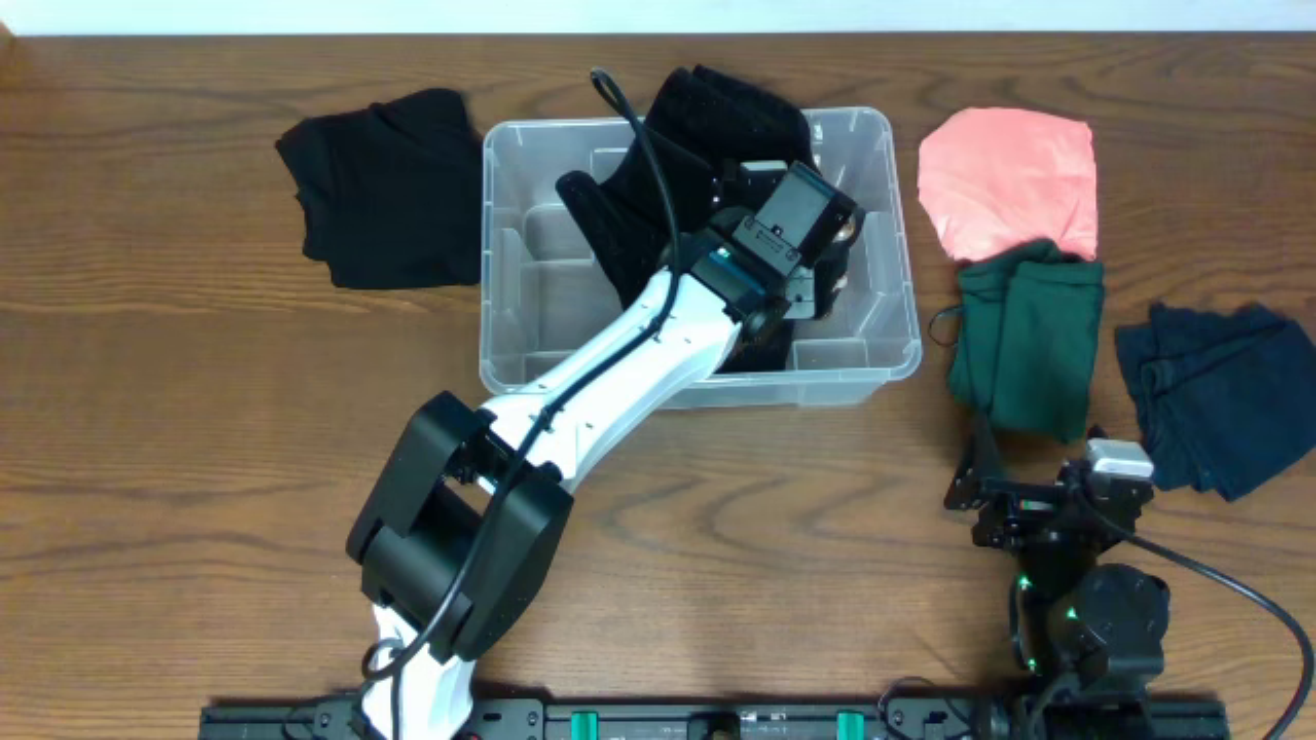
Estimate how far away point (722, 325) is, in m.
0.57
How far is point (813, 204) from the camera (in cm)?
63.3
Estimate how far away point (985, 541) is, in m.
0.73
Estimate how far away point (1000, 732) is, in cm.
70.1
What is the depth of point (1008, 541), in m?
0.73
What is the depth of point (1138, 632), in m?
0.58
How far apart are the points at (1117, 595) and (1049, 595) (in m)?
0.08
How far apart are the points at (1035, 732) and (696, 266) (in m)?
0.39
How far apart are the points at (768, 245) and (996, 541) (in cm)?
30.0
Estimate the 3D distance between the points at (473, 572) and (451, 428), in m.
0.07
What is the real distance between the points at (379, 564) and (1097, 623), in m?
0.43
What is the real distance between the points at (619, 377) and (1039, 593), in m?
0.38
